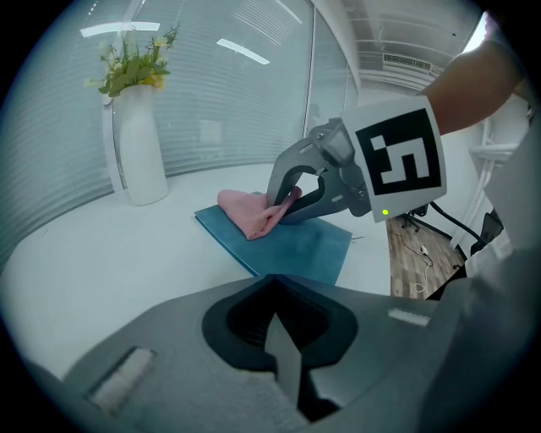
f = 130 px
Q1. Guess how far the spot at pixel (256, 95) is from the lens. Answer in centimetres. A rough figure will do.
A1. Looks like 48 cm.

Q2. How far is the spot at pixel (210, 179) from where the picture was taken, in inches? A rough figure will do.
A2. Roughly 15 in from the viewpoint.

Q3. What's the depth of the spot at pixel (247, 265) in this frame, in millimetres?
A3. Roughly 137 mm from the viewpoint.

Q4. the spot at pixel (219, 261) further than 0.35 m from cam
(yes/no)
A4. No.

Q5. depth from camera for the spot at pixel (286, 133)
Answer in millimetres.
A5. Approximately 752 mm.

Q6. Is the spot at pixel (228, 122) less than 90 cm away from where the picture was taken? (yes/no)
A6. Yes.

